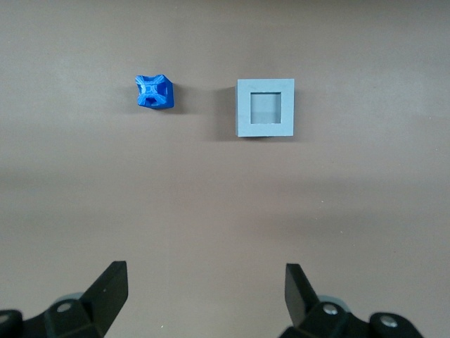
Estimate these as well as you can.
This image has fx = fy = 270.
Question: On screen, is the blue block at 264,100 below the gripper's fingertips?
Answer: no

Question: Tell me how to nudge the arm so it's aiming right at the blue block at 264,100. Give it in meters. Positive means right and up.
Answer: (0.067, 0.128)

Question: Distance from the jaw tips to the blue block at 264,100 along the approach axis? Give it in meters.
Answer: 0.305

